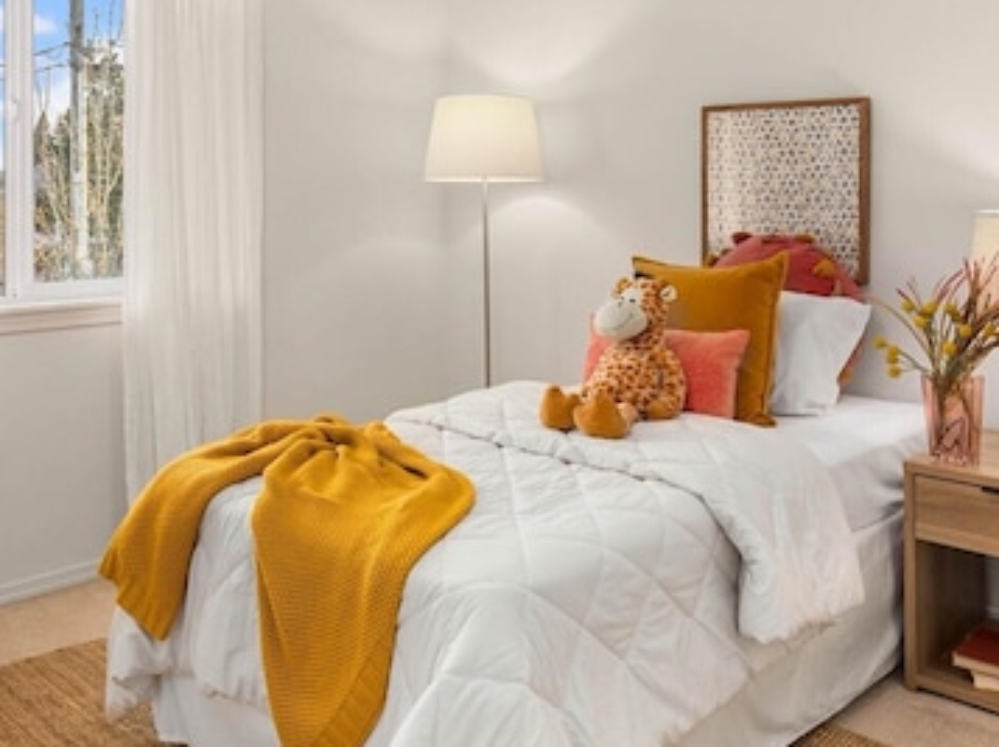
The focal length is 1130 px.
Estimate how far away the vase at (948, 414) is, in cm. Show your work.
Opposite edges: (969, 376), (969, 465)
Real size ≈ 22.3 cm
Size in pixels = 465 − 376 = 89 px
Depth = focal length × real size / size in pixels = 1130 × 22.3 / 89 = 283.1 cm
